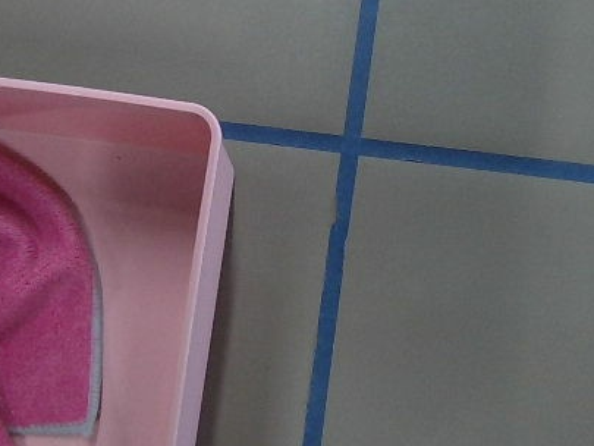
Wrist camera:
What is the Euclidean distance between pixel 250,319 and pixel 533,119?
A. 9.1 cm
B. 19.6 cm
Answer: B.
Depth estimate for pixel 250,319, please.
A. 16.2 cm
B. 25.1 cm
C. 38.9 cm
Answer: C.
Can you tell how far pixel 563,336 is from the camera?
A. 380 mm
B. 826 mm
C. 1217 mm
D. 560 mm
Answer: A.
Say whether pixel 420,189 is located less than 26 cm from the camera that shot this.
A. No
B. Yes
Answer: A.
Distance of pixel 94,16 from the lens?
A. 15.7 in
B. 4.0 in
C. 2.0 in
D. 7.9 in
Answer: A.
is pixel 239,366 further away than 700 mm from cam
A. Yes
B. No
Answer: B.
